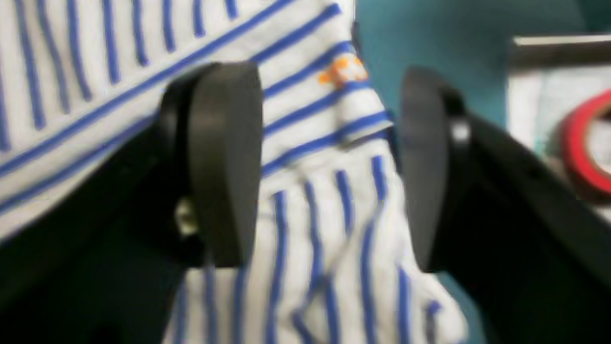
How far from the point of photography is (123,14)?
0.246 metres

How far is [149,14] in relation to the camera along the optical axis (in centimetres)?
24.3

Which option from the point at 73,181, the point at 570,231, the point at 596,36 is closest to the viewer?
the point at 570,231

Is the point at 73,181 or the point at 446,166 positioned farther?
the point at 73,181

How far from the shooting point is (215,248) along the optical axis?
0.094 meters

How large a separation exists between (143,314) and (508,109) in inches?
7.44

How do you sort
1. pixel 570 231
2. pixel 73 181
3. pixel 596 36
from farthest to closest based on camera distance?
pixel 73 181 → pixel 596 36 → pixel 570 231

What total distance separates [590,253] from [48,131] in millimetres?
262

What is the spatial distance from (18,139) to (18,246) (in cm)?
22.7

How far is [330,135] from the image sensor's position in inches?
8.58

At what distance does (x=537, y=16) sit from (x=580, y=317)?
19.3 cm

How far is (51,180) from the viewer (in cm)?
25.6

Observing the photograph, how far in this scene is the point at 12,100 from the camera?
260 mm

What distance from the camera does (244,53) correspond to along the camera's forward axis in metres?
0.227

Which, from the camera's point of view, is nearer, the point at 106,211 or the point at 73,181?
the point at 106,211

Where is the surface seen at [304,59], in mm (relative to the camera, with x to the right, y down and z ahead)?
(0, -52, 217)

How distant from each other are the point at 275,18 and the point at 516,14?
0.115 meters

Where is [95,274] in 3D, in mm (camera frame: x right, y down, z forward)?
(-29, 14, 69)

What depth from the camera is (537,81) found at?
0.215 m

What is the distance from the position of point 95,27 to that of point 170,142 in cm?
19.9

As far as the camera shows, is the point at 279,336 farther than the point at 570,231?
Yes

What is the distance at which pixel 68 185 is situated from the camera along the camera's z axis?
255mm

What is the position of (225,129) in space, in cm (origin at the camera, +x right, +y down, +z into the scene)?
(-1.4, -0.8, 8.5)
